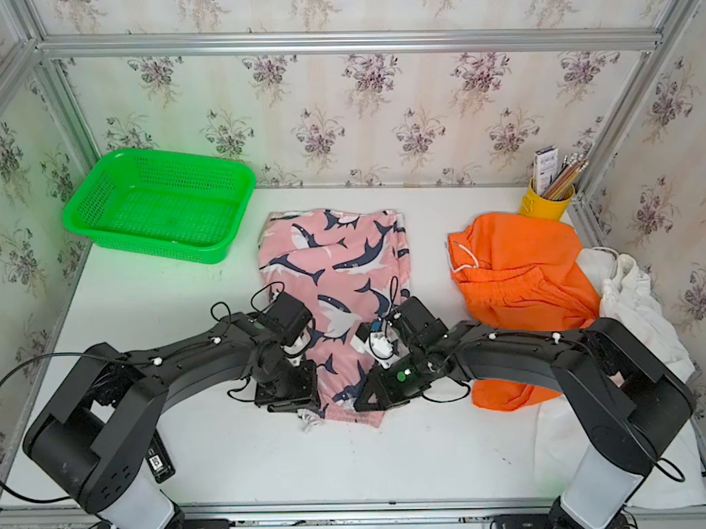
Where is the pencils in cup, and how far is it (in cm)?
(554, 177), 109.0 cm
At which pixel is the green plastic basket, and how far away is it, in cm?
(174, 206), 118.7 cm
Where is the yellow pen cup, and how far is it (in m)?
(532, 204), 1.083 m
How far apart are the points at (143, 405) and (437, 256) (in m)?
0.771
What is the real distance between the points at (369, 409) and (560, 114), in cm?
77.9
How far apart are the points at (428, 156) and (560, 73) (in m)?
0.329
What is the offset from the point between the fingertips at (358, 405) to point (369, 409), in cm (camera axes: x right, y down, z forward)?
1.6, -0.7, -3.6
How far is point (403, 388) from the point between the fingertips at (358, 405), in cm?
11.7
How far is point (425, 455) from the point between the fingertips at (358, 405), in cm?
13.5
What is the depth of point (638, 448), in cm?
46.3
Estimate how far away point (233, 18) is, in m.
0.965
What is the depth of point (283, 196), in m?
1.262
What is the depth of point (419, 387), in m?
0.789
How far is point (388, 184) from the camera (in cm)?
126.6
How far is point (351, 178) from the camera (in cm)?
126.0
